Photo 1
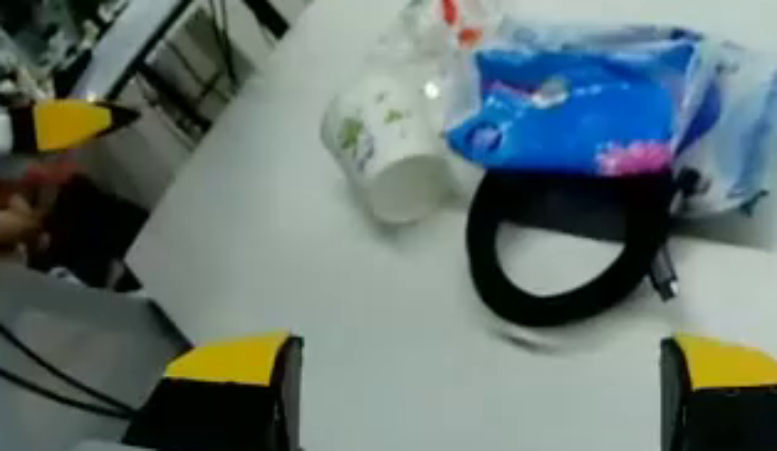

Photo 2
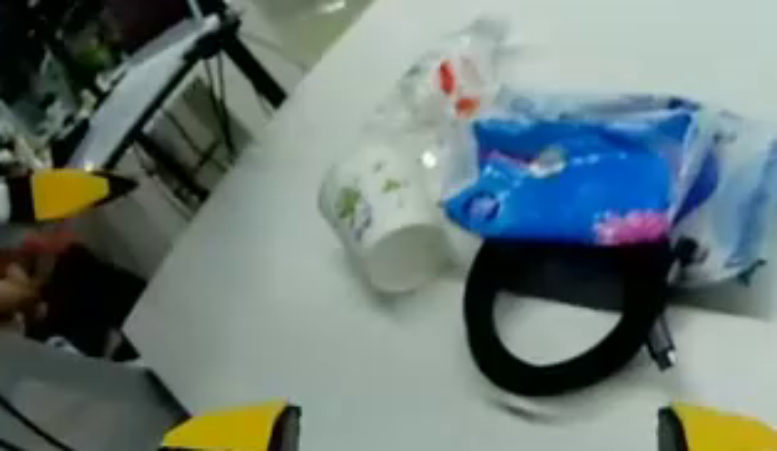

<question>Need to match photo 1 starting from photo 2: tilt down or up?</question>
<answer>down</answer>
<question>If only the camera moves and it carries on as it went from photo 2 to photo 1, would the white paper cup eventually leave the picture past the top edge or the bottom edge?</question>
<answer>the top edge</answer>
